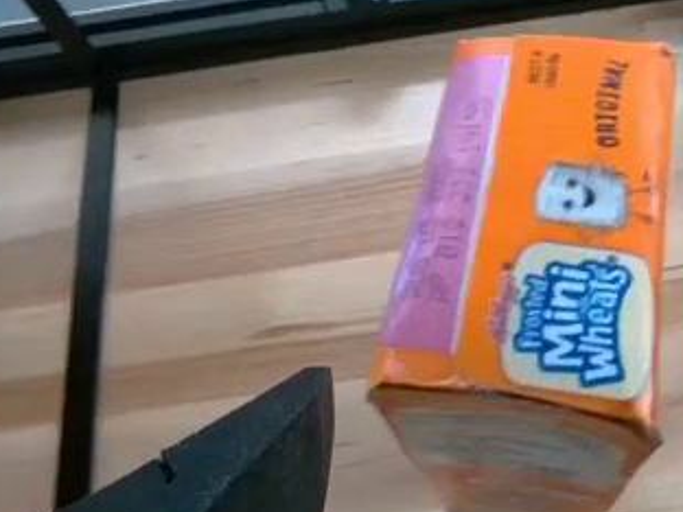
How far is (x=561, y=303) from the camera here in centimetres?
10.1

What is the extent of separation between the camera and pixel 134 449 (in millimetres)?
237

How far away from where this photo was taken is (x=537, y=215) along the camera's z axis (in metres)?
0.109

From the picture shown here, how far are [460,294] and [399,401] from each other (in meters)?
0.019

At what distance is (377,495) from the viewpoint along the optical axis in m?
0.215

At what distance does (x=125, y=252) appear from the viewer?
0.895ft

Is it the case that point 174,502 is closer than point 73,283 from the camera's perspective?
Yes

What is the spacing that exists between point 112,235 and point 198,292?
44 millimetres

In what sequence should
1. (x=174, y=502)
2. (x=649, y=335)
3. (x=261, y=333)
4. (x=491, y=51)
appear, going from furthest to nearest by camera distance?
(x=261, y=333)
(x=491, y=51)
(x=649, y=335)
(x=174, y=502)

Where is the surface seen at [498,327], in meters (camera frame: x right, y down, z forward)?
(0.023, 0.010, 0.102)

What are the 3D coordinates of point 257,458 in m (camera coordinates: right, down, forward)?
(-0.009, 0.022, 0.078)

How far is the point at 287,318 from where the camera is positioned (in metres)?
0.247

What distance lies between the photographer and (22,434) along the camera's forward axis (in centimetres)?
24.9

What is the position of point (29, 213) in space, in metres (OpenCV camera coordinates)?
(-0.116, -0.016, 0.291)

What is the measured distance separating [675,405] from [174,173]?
19.9 cm

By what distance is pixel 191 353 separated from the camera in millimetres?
248

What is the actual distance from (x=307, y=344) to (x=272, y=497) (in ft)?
0.521

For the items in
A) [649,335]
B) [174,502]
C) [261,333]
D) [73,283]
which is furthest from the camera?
[73,283]

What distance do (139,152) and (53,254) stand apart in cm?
5.0

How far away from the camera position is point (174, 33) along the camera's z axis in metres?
0.294

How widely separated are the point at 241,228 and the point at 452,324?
172 millimetres

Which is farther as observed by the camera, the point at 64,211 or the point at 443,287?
the point at 64,211
